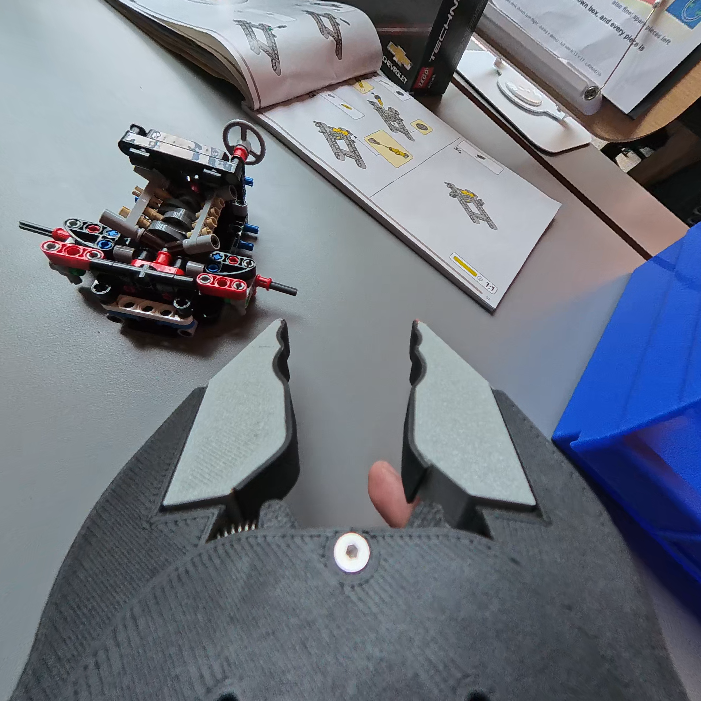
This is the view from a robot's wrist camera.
Q1. Tell me the distance between the camera and the spot at 344,426.
1: 107 mm 2: 377 mm 3: 248 mm 4: 163 mm
A1. 4

Q2. how far away is the spot at 399,483 from the camera in this shot
1: 148 mm 2: 302 mm 3: 211 mm 4: 104 mm
A2. 1

Q3. Looking at this photo, what's the depth of the spot at 74,92?
1: 207 mm 2: 63 mm 3: 114 mm
A3. 1

Q4. distance from the spot at 94,142 to the spot at 74,92?
1: 107 mm 2: 53 mm 3: 75 mm
A4. 2

Q5. Next, the distance between the spot at 344,426 and the spot at 363,159.
1: 23 mm 2: 108 mm 3: 50 mm 4: 235 mm
A5. 4

Q6. what is distance between the spot at 399,483 and the spot at 167,428
1: 112 mm 2: 217 mm
A6. 1

Q7. please estimate depth for the spot at 94,142
1: 135 mm 2: 194 mm 3: 93 mm 4: 65 mm
A7. 2

Q8. Find the difference in distance from the camera, the spot at 576,175 versus the spot at 363,159.
1: 252 mm 2: 501 mm 3: 993 mm 4: 127 mm
A8. 4

